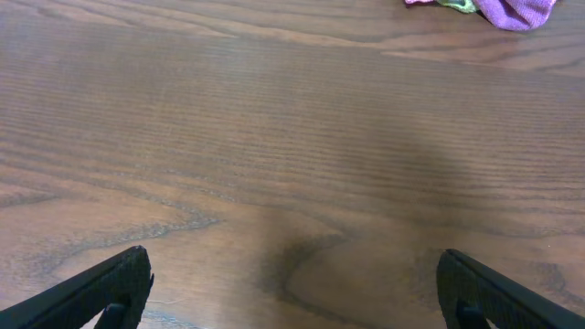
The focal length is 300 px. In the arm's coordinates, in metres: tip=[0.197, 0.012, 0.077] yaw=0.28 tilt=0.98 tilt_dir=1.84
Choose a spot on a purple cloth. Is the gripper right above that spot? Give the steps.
Purple cloth: at (516, 15)
Where the gripper would land: (287, 304)
Offset right in the picture ~ 0.226 m
Offset up in the picture ~ 0.263 m
Picture right, in the arm's axes = (cos(yaw), sin(yaw)) = (cos(0.28), sin(0.28)) = (0.961, 0.276)
Picture up, in the arm's axes = (-sin(yaw), cos(yaw)) = (-0.276, 0.961)
Move = offset right * picture right + offset up * picture up = 0.226 * (0.961, 0.276) + 0.263 * (-0.276, 0.961) = (0.145, 0.315) m
Goal = tip + move = (0.197, 0.012) + (0.145, 0.315) = (0.342, 0.327) m
Distance to move = sqrt(0.145**2 + 0.315**2) = 0.347 m
Lined up (within 0.02 m)? 0.347 >= 0.02, so no
